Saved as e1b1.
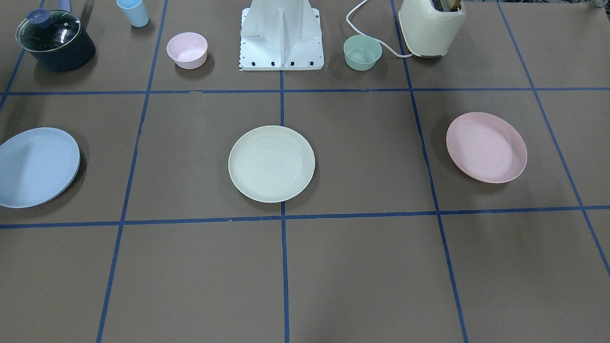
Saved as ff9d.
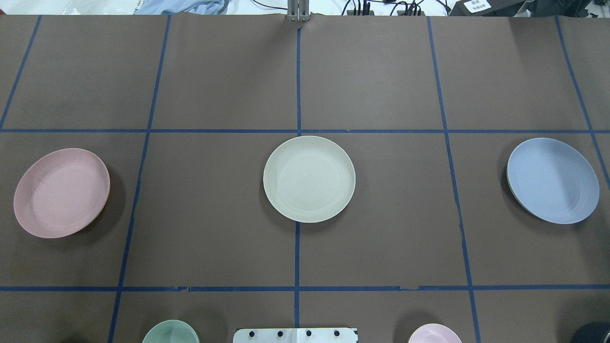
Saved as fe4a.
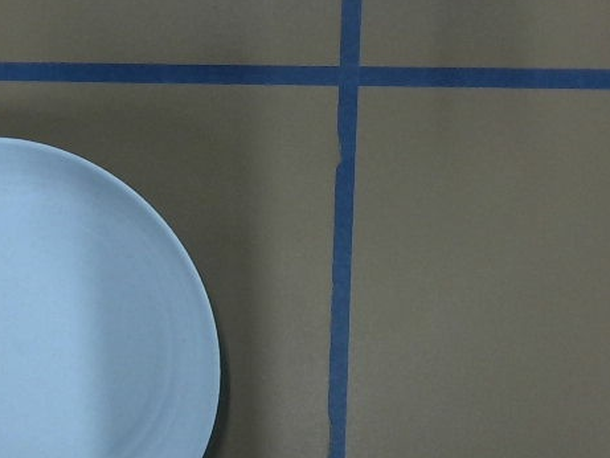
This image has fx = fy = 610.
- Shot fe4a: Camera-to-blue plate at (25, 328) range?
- approx. 13.0 inches
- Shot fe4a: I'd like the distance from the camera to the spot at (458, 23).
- approx. 11.9 inches
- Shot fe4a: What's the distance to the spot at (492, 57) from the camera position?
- approx. 12.0 inches
